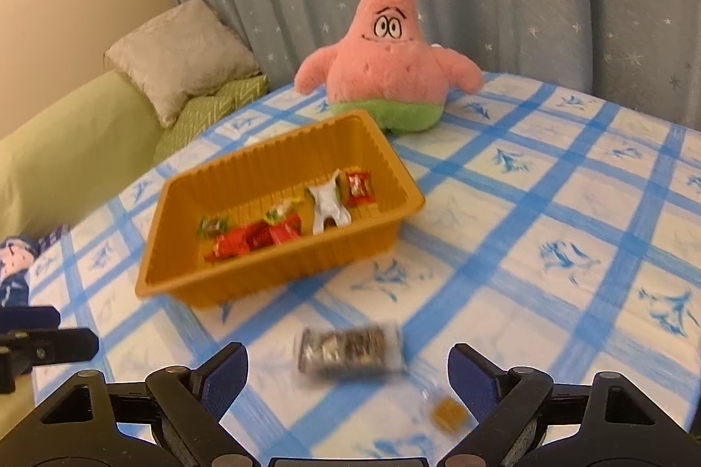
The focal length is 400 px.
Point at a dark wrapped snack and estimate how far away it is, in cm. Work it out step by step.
Location: (349, 349)
Edge pixels: (294, 357), (401, 346)
Apparent span = √((401 − 294)² + (357 − 346)²) = 108 px
Real span ≈ 8.2 cm
Depth = focal length × real span ÷ apparent span = 400 × 8.2 ÷ 108 = 30.4 cm
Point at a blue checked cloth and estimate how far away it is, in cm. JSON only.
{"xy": [562, 232], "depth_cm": 34.5}
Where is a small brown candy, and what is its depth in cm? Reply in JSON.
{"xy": [448, 413], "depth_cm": 24.6}
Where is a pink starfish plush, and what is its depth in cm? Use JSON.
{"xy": [392, 57], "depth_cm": 44.4}
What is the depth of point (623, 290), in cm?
28.2
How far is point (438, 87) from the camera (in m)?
0.473
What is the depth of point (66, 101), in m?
1.102
